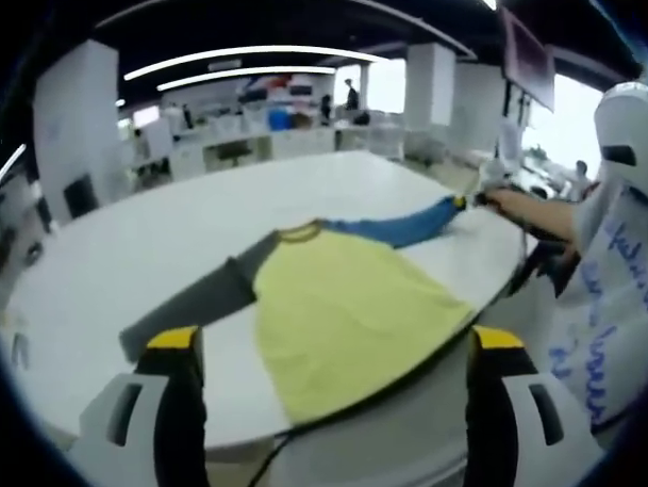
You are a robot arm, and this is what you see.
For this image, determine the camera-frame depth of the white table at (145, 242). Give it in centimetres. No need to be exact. Approximately 55 centimetres.
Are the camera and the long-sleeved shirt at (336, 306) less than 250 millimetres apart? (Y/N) N.
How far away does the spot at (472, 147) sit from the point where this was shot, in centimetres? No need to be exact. Approximately 393 centimetres.
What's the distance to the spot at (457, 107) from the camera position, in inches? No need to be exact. Approximately 151 inches.
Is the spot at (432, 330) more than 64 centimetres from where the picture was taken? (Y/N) N.
